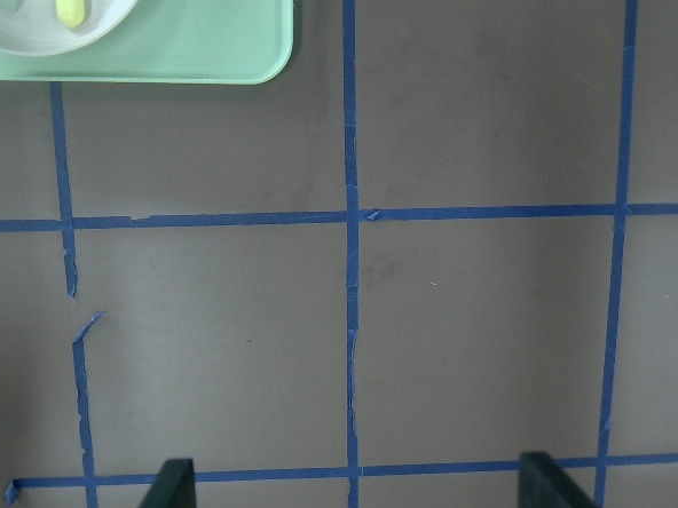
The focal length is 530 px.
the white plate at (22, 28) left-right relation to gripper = left
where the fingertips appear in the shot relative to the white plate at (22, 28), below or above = below
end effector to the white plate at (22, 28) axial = 28.6 centimeters
